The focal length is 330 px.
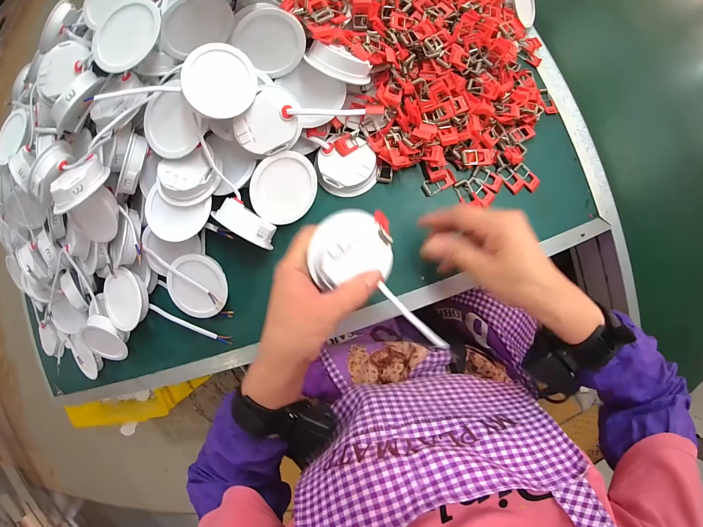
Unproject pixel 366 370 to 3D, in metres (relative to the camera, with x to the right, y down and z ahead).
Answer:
(0.016, 0.127, 0.374)

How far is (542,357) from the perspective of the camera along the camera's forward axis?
252mm

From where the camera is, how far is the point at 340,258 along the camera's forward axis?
25.0cm

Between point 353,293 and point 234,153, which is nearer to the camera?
point 353,293

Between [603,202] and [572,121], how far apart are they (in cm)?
11.5

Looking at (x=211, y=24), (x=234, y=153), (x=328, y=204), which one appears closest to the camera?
(x=211, y=24)

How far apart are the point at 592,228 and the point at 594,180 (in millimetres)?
64

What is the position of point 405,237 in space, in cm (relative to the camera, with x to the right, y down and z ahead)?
(5.8, -2.8, 34.6)

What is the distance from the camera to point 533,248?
22.5 centimetres

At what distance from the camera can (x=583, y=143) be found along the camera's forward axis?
0.323 meters

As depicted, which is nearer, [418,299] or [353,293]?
[353,293]

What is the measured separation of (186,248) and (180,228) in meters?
0.035

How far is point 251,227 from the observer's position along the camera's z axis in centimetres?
28.6

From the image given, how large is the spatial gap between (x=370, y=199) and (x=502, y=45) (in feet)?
0.749

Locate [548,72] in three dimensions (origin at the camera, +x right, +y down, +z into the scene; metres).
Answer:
(0.258, -0.260, 0.324)

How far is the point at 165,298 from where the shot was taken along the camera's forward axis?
350mm

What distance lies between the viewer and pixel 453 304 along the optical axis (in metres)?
0.439

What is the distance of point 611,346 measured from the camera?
209 millimetres

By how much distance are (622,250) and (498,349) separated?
226 millimetres

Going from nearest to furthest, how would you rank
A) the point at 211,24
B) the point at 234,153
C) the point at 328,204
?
the point at 211,24, the point at 234,153, the point at 328,204

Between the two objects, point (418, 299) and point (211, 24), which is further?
point (418, 299)

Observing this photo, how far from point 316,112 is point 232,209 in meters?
0.118

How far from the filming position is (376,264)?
0.261 m
